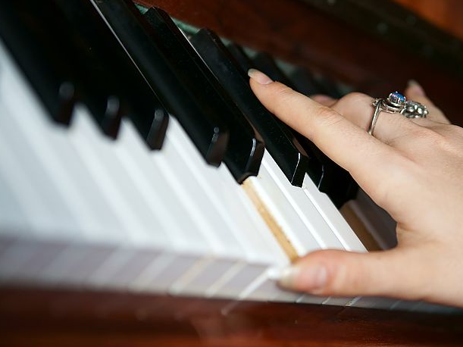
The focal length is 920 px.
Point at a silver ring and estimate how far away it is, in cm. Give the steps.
Pixel: (397, 107)
Endpoints: (373, 110), (426, 106)
Span in pixels = sqrt((426 - 373)**2 + (110 - 106)**2) = 53 px
Physical span ~ 2.7 cm
Depth = focal length * physical span / span in pixels = 920 * 2.7 / 53 = 46.9 cm
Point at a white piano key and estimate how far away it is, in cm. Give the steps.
Pixel: (228, 202)
Endpoints: (170, 125), (275, 263)
Span in pixels = sqrt((275 - 170)**2 + (263 - 125)**2) = 173 px
Physical span ~ 7.2 cm
Depth = focal length * physical span / span in pixels = 920 * 7.2 / 173 = 38.3 cm
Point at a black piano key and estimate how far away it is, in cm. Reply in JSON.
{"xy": [64, 42], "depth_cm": 36.7}
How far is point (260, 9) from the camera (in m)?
0.503
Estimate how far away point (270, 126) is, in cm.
44.0
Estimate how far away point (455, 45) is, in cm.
59.4
